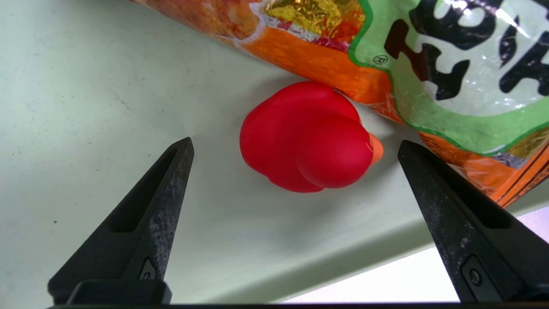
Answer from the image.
| the red toy span across | 4.4 cm |
| the red toy depth value | 9.6 cm |
| the chip bag depth value | 7.0 cm |
